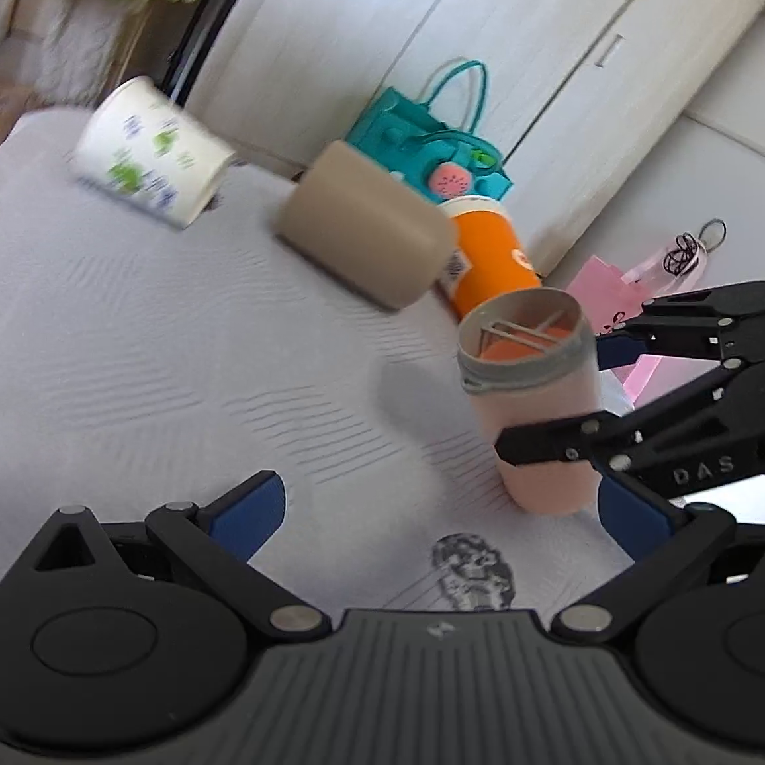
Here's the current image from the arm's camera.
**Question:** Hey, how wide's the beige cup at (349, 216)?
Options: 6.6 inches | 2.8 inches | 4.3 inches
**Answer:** 2.8 inches

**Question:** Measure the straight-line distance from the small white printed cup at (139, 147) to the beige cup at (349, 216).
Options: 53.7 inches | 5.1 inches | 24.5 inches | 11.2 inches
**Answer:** 5.1 inches

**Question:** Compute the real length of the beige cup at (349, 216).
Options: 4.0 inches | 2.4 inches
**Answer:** 4.0 inches

